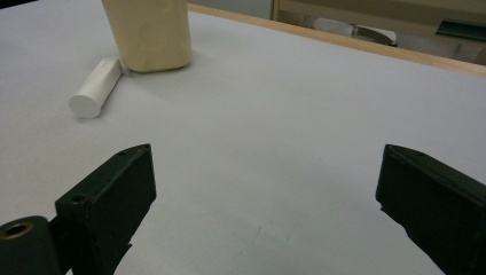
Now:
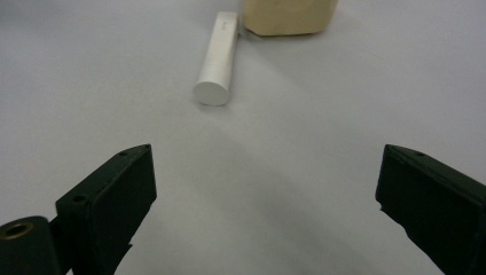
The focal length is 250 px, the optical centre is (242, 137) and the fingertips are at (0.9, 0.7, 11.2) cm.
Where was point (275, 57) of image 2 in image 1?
[150, 85]
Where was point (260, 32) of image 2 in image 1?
[137, 69]
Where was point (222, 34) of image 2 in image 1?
[102, 69]
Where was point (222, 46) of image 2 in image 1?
[99, 75]
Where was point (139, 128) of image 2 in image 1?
[18, 140]
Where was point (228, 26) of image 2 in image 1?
[108, 65]
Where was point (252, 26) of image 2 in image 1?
[130, 65]
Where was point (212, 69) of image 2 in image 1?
[85, 88]
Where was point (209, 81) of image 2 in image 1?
[79, 95]
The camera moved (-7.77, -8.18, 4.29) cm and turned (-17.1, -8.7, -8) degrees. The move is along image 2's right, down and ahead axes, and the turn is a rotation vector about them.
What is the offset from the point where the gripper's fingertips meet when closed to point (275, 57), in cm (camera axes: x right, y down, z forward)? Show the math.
Match in image 1: (150, 85)
Lens distortion: small
Corrected for the turn = (150, 85) rotated by (17.1, 8.7, 8) degrees = (197, -8)
Parallax in x = 197 - 275 = -78 px
Pixels from centre = 197 - 242 = -45 px
Depth = (focal length · move right - pixels from centre · move ahead) / parallax = (250 · (-7.77) - (-45) · 4.29) / (-78) = (-1942.5 - (-193.05)) / (-78) = -1749.45 / (-78) = 22.4 cm
Right of the camera = (x - centre x) · depth / focal length = (275 - 242) · 22.4 / 250 = 3.0 cm
Down from the camera = (y - centre y) · depth / focal length = (57 - 137) · 22.4 / 250 = -7.2 cm
Offset = (right, down, depth) - fingertips = (3.0, -7.2, 22.4) - (0.9, 0.7, 11.2) = (2.1, -7.9, 11.2) cm
Between the fingers? no
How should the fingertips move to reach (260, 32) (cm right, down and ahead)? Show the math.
Match in image 1: (137, 69)
Lens distortion: small
Corrected for the turn = (137, 69) rotated by (17.1, 8.7, 8) degrees = (184, -28)
Parallax in x = 184 - 260 = -76 px
Pixels from centre = 184 - 242 = -58 px
Depth = (focal length · move right - pixels from centre · move ahead) / parallax = (250 · (-7.77) - (-58) · 4.29) / (-76) = (-1942.5 - (-248.82)) / (-76) = -1693.68 / (-76) = 22.3 cm
Right of the camera = (x - centre x) · depth / focal length = (260 - 242) · 22.3 / 250 = 1.6 cm
Down from the camera = (y - centre y) · depth / focal length = (32 - 137) · 22.3 / 250 = -9.4 cm
Offset = (right, down, depth) - fingertips = (1.6, -9.4, 22.3) - (0.9, 0.7, 11.2) = (0.7, -10.1, 11.1) cm
Between the fingers? no
